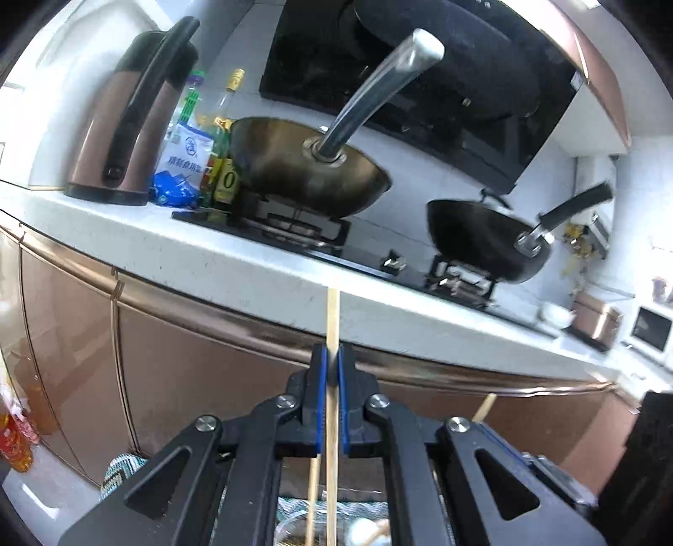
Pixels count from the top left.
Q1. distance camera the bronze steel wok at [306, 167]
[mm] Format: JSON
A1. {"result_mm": 350}

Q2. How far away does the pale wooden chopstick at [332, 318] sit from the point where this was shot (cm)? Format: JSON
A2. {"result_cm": 12.4}

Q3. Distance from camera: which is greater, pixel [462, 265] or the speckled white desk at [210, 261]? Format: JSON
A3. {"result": "pixel [462, 265]"}

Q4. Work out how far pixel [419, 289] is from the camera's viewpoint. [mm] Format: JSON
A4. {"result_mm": 314}

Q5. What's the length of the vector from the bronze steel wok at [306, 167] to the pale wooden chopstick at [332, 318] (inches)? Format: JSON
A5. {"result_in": 11.6}

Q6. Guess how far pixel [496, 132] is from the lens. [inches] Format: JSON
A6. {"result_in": 22.7}

